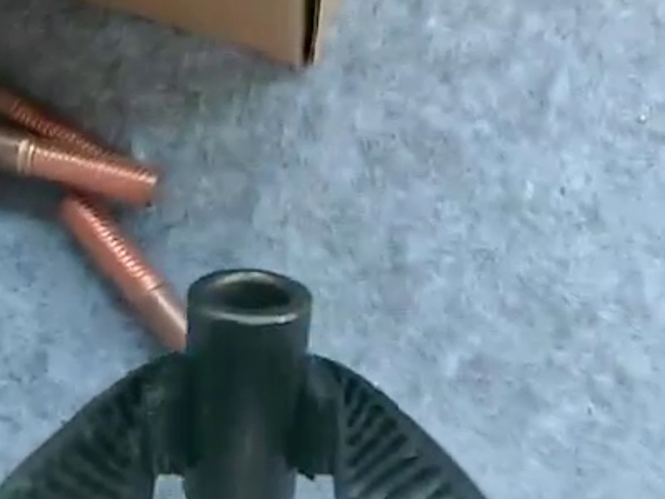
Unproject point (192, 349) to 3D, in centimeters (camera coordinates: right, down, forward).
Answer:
(-2.1, 1.5, 11.4)

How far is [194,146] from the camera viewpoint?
173 millimetres

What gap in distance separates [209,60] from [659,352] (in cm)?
12.1

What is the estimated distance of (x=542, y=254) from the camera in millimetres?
173

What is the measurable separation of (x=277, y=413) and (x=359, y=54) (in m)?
0.097

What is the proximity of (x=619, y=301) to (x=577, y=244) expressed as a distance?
0.015 metres

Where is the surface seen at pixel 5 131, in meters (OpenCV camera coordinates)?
(-0.071, -0.026, 0.162)

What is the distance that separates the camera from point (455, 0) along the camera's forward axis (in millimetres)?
183

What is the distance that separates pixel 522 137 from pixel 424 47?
32 mm

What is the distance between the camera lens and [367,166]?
17.4 centimetres

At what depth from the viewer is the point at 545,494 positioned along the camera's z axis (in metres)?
0.164

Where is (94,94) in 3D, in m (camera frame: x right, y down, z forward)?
(-0.055, -0.036, 0.174)

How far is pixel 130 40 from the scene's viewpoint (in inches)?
6.95

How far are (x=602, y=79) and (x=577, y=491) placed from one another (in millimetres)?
94

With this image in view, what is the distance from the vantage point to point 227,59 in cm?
17.7

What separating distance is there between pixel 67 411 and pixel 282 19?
94mm

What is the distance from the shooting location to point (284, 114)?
0.175m

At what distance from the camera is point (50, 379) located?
0.162 meters
